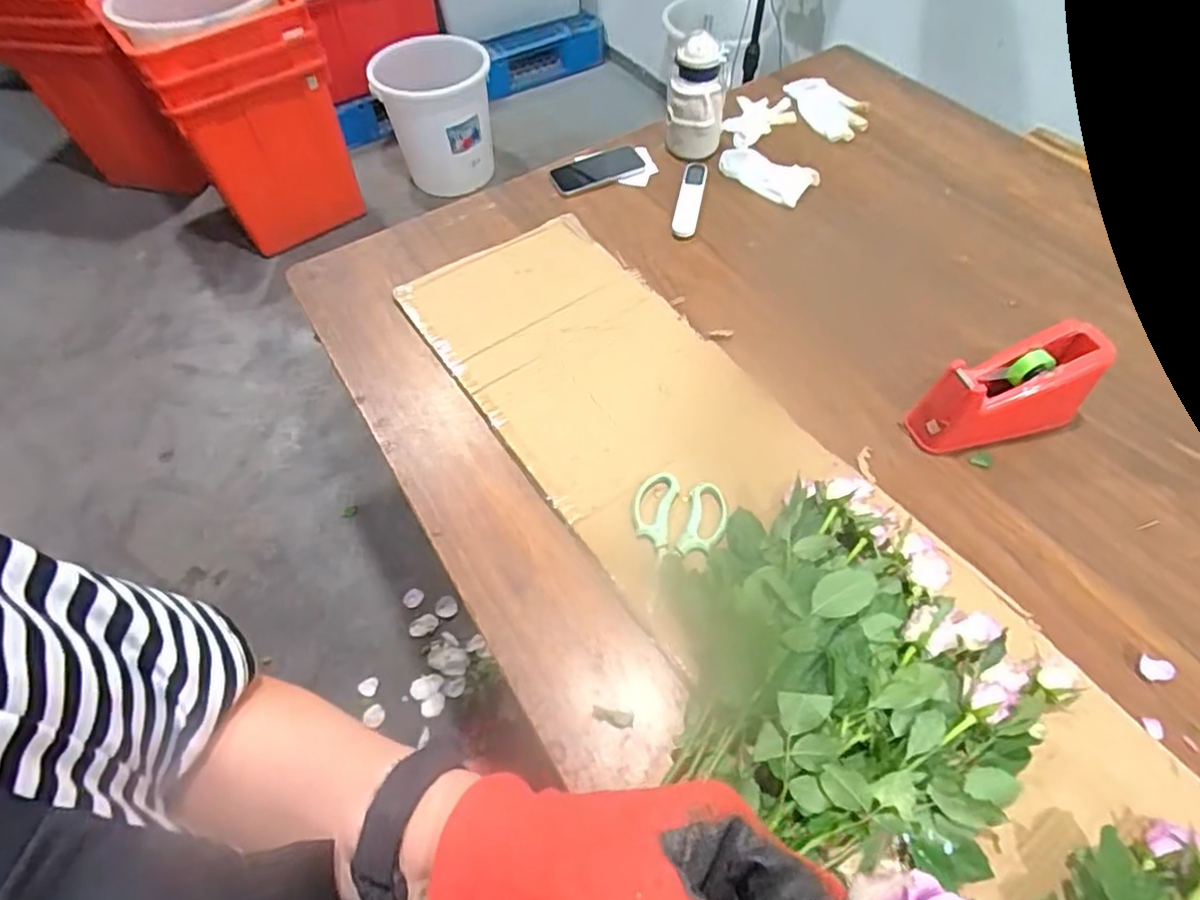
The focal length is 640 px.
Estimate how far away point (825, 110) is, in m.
1.42
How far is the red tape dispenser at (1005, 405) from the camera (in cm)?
78.0
